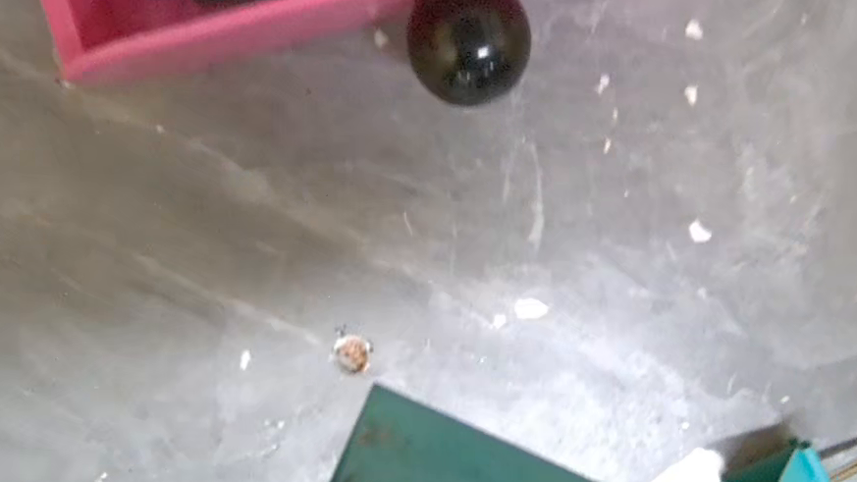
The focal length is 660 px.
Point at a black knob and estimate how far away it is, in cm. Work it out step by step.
Position in the image: (467, 40)
Endpoints: (408, 58), (530, 27)
Size in pixels = √((530 − 408)² + (58 − 27)²) = 126 px
Physical size ≈ 3.0 cm
Distance from the camera = focal length × physical size / size in pixels = 660 × 3.0 / 126 = 15.7 cm
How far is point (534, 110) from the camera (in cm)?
19.0
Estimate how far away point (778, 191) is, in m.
0.20
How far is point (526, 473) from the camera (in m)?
0.09
